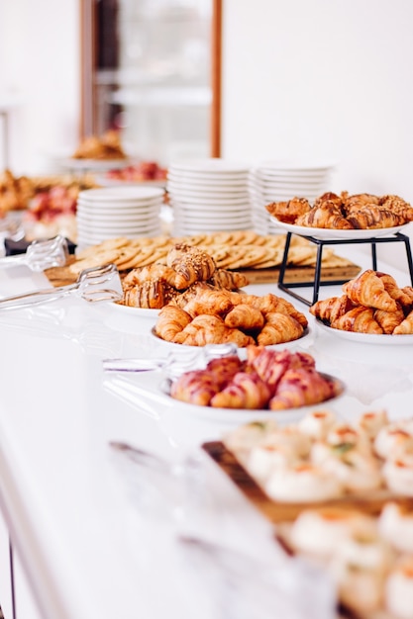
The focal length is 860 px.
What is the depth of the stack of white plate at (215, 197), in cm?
205.7
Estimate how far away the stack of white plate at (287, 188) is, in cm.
203.9
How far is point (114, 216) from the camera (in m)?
1.987
